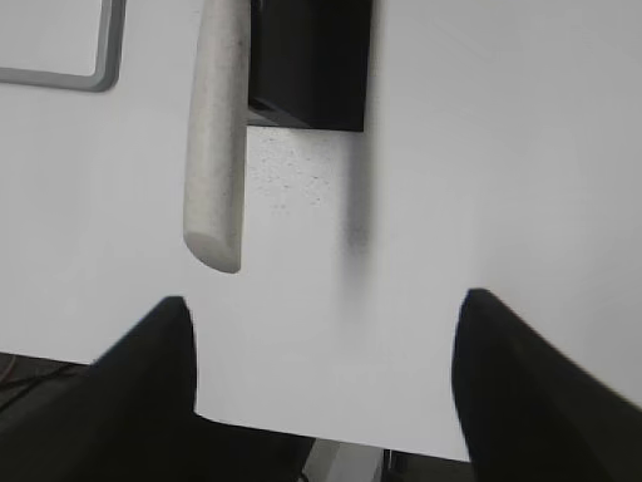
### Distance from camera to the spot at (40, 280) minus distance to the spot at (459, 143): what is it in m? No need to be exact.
0.05

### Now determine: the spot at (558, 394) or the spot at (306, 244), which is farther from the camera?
spot at (306, 244)

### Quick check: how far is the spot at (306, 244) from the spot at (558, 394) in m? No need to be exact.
0.29

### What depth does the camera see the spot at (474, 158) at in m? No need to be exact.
0.35

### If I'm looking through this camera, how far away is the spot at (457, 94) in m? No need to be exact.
0.35

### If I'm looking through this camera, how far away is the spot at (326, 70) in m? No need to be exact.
0.36

